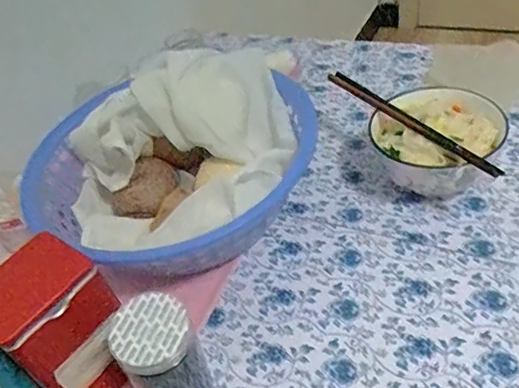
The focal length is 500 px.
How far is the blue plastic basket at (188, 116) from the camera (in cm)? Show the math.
Endpoints: (27, 163), (310, 161)
Real span ~ 30.9 cm
Span in pixels = sqrt((310 - 27)**2 + (163 - 161)**2) = 283 px
Depth = focal length * real span / span in pixels = 500 * 30.9 / 283 = 54.6 cm
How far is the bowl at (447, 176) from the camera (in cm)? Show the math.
Endpoints: (367, 134), (508, 134)
Real span ~ 15.4 cm
Span in pixels = 508 - 367 = 141 px
Depth = focal length * real span / span in pixels = 500 * 15.4 / 141 = 54.6 cm
